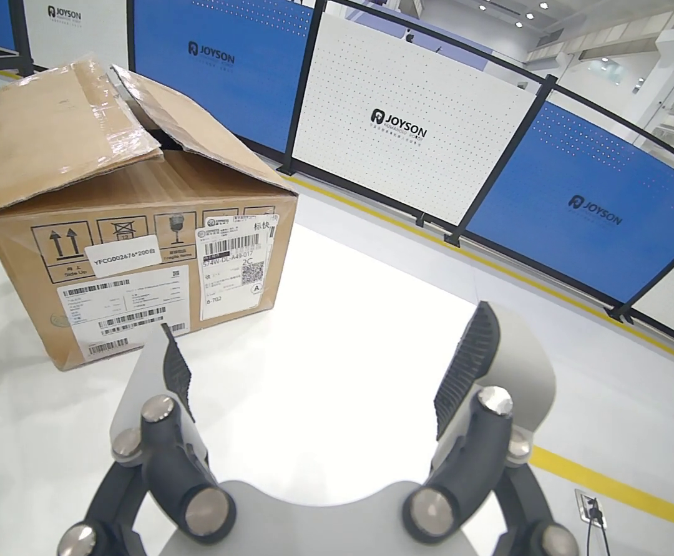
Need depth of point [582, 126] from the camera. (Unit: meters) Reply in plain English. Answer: By my estimate, point [582, 126] is 1.91 m from the camera.
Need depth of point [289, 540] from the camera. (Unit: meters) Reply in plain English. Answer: By my estimate, point [289, 540] is 0.05 m from the camera.
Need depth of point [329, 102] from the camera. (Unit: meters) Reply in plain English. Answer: By my estimate, point [329, 102] is 2.28 m from the camera.
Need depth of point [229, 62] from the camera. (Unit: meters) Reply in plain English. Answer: By my estimate, point [229, 62] is 2.26 m from the camera.
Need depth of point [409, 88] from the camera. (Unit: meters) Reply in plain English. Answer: By my estimate, point [409, 88] is 2.12 m from the camera.
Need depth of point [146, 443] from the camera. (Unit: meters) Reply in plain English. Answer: By my estimate, point [146, 443] is 0.07 m from the camera.
